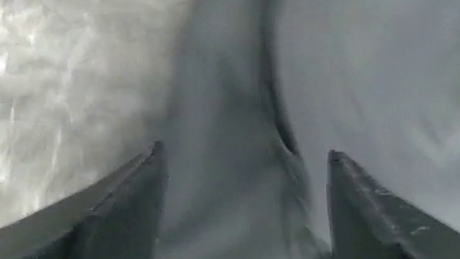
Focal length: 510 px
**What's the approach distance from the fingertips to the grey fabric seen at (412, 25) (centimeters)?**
About 11.0 cm.

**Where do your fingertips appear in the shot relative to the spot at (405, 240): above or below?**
The fingertips appear above the spot at (405, 240) in the shot.

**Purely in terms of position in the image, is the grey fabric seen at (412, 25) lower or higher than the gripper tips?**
In the image, the grey fabric seen at (412, 25) appears higher than the gripper tips.

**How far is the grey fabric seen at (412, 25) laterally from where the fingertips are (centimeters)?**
It's 7.8 cm right.

